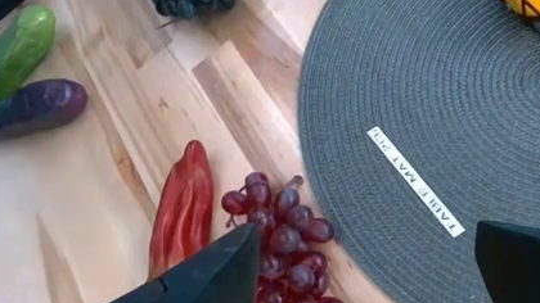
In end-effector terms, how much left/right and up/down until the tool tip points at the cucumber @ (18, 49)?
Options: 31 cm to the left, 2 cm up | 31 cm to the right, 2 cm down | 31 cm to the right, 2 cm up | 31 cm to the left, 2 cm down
31 cm to the left, 2 cm up

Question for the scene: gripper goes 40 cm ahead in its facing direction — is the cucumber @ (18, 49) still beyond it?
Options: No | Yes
No

